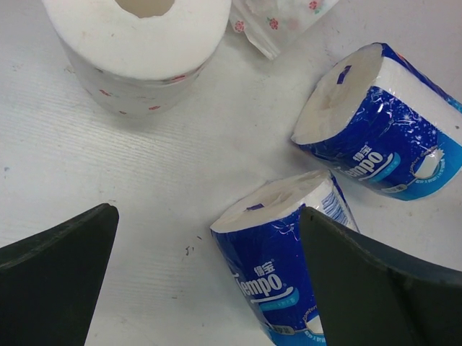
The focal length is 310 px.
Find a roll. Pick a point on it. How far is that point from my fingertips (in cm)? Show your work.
Where the fingertips would meet: pixel (206, 212), depth ≈ 14.9 cm
Roll: pixel (388, 129), depth ≈ 23.9 cm
Forward = object depth - fingertip depth = 23.9 - 14.9 = 9.0 cm
Right of the fingertips ≈ 13.7 cm
Down from the fingertips ≈ -5.4 cm
Straight-line distance = sqrt(forward^2 + right^2 + down^2) = sqrt(9.0^2 + 13.7^2 + (-5.4)^2) = 17.3 cm
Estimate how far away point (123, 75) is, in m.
0.172
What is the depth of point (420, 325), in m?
0.060
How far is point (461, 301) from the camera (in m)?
0.050
